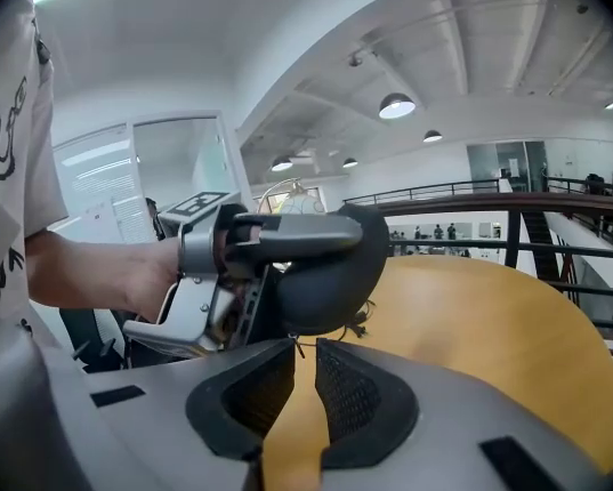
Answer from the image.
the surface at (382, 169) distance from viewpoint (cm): 533
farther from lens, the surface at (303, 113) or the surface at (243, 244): surface at (303, 113)
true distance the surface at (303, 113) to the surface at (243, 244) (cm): 477
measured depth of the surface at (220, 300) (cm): 10
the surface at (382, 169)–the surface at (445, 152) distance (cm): 205
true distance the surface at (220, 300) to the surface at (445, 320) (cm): 49
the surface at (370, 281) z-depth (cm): 12
